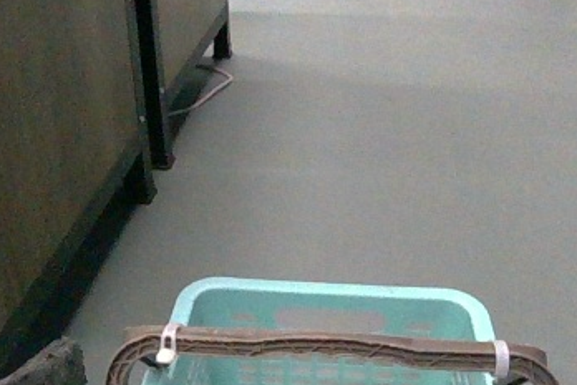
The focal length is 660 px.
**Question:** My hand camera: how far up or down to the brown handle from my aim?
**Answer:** 194 mm down

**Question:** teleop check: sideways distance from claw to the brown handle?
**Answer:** 80 mm to the right

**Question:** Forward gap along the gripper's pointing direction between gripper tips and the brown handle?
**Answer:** 216 mm

